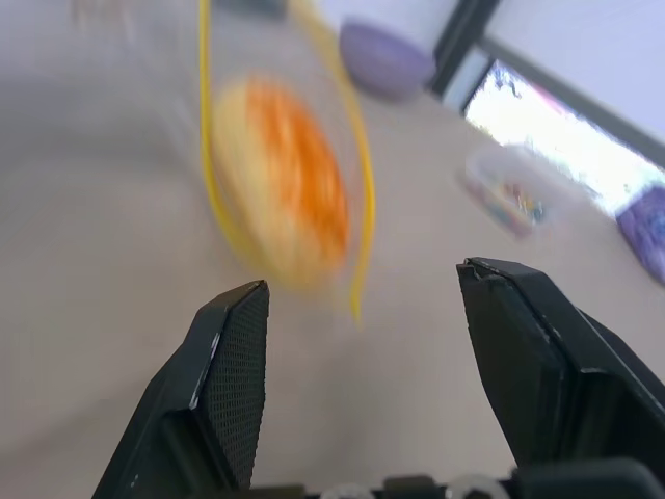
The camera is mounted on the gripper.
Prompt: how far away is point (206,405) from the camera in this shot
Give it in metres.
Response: 0.062 m

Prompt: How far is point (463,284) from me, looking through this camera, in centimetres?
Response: 9.7 cm

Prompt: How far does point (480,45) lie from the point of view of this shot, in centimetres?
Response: 74.3 cm

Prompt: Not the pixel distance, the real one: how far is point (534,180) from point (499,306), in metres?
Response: 0.421 m

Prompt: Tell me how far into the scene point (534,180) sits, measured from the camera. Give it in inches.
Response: 17.3 in

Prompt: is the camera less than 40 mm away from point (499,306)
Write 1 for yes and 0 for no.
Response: 0

